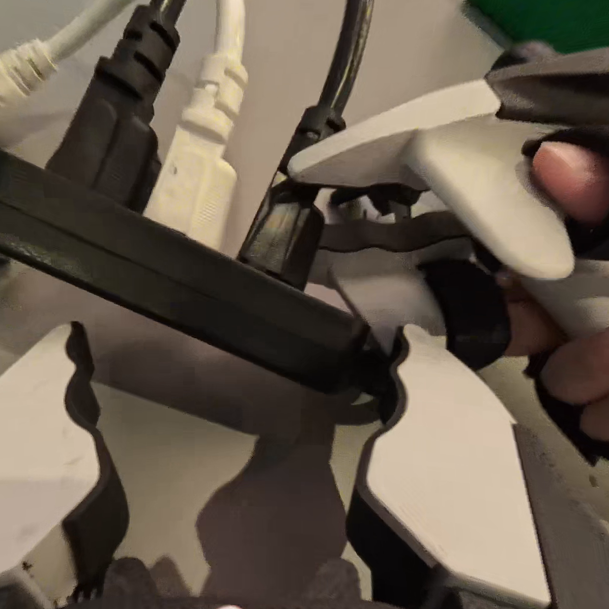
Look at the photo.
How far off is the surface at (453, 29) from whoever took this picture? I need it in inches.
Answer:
15
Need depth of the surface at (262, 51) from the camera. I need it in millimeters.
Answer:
295
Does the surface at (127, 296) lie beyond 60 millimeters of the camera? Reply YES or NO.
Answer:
YES.
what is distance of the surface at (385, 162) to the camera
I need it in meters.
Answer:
0.12
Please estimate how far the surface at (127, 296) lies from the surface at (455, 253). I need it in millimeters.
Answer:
121
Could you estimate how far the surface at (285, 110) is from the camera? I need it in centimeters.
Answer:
27
